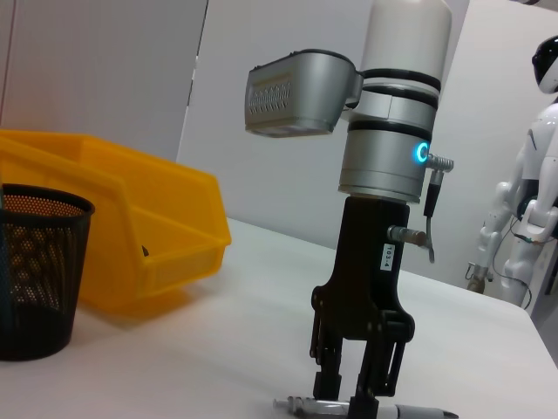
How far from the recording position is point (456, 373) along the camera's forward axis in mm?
507

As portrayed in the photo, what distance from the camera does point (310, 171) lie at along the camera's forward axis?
2.824 feet

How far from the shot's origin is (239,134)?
876 mm

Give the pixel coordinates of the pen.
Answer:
(388, 411)

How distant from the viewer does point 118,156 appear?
23.09 inches

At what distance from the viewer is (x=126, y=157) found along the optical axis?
582 millimetres

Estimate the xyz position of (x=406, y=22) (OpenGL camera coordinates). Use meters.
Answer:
(0.083, 0.118, -0.333)

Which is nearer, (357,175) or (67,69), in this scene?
(357,175)

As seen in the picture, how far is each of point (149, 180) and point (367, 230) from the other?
0.998 feet

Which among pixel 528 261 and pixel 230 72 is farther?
pixel 528 261

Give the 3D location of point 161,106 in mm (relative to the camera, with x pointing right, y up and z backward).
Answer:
(-168, 160, -804)

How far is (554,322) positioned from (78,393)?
1958 mm

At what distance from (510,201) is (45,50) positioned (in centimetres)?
200.2

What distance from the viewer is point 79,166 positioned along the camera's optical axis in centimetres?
44.2

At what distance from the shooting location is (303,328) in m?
0.525

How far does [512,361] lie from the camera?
567mm

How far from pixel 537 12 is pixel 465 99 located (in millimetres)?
432

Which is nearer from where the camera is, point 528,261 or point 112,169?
point 112,169
